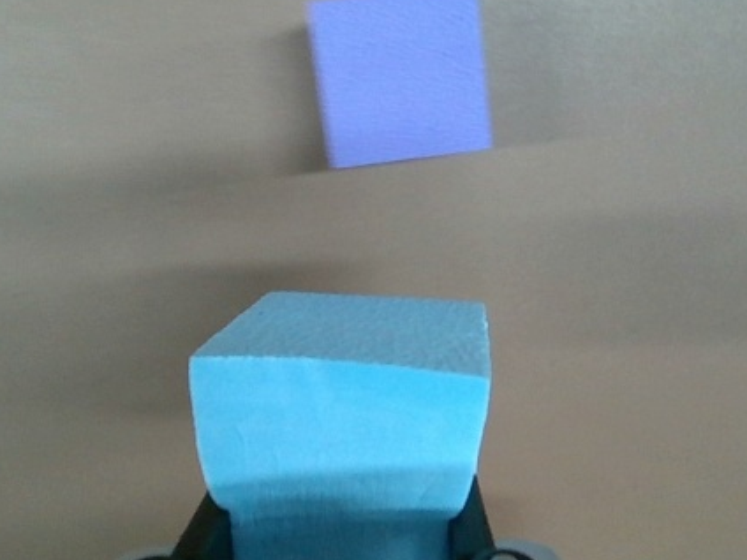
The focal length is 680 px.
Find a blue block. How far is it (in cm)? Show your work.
Pixel: (340, 407)
Opposite edges: (202, 461), (471, 479)
Apparent span = sqrt((471 - 202)^2 + (479 - 461)^2) = 270 px
Real span: about 5.3 cm
Distance = focal length * real span / apparent span = 680 * 5.3 / 270 = 13.3 cm
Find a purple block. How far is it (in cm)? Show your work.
Pixel: (399, 55)
Opposite edges: (318, 85), (482, 64)
Apparent span = sqrt((482 - 318)^2 + (85 - 64)^2) = 165 px
Real span: about 5.7 cm
Distance = focal length * real span / apparent span = 680 * 5.7 / 165 = 23.5 cm
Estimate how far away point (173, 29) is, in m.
0.287
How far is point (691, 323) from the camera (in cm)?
32.3
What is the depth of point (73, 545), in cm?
36.0
